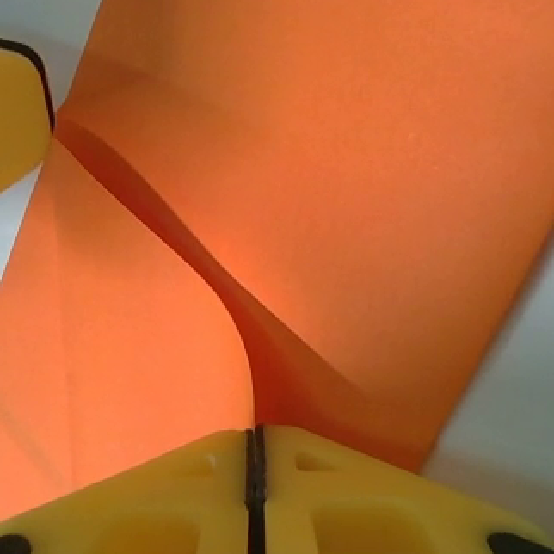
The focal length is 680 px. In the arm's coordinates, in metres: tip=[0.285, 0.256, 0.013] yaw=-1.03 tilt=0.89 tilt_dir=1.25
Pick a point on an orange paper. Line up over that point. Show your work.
Orange paper: pixel (384, 14)
Going straight down, the gripper lands at: (278, 461)
Error right in the image ~ 0.022 m
Error up in the image ~ 0.059 m
Image right, in the arm's axes = (cos(yaw), sin(yaw)) = (cos(-1.03), sin(-1.03)) = (0.515, -0.857)
Image up, in the arm's axes = (-sin(yaw), cos(yaw)) = (0.857, 0.515)
Move = error right * image right + error up * image up = 0.022 * (0.515, -0.857) + 0.059 * (0.857, 0.515) = (0.062, 0.012) m
New position = tip + move = (0.285, 0.256) + (0.062, 0.012) = (0.347, 0.268) m
Length of the move = sqrt(0.062**2 + 0.012**2) = 0.063 m
Already lined up (within 0.02 m)? 0.063 >= 0.02, so no
